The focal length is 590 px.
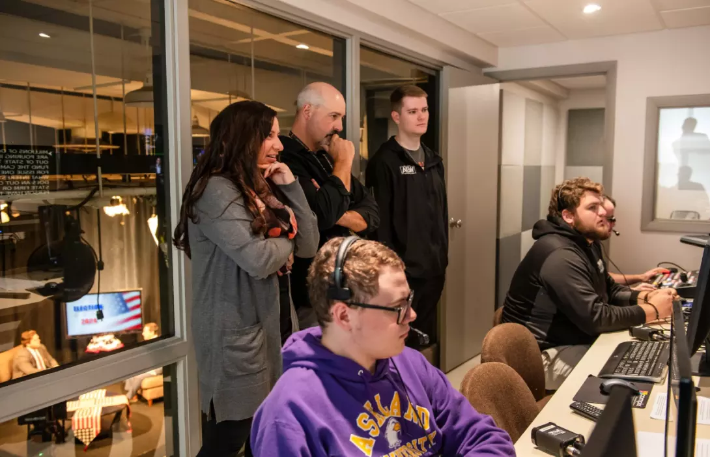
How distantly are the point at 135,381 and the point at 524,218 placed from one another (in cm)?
436

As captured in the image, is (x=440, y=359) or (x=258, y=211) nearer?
(x=258, y=211)

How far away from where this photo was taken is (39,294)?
1921mm

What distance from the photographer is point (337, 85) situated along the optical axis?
126 inches

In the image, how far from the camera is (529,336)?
2.27 meters

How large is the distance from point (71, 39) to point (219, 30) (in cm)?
65

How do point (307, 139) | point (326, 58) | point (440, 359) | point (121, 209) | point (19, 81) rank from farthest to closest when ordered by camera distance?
1. point (440, 359)
2. point (326, 58)
3. point (307, 139)
4. point (121, 209)
5. point (19, 81)

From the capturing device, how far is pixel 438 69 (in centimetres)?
399

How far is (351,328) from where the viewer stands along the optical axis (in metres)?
1.32

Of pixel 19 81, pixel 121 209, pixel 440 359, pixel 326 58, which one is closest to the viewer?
pixel 19 81

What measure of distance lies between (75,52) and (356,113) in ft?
5.08

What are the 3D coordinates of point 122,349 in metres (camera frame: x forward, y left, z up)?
(2.16, 0.86, -0.44)

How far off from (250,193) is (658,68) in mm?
3328

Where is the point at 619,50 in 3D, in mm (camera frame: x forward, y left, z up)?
(4109, -1853, 1247)

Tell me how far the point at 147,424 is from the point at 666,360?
2.00 metres

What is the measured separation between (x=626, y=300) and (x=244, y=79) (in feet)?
7.14

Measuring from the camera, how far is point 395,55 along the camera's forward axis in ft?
11.7

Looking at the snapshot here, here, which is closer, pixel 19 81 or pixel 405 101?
pixel 19 81

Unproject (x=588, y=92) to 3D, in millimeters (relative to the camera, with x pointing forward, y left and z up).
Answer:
(6938, -2766, 1605)

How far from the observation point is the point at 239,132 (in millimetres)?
1944

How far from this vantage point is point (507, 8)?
3344 millimetres

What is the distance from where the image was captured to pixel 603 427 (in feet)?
2.45
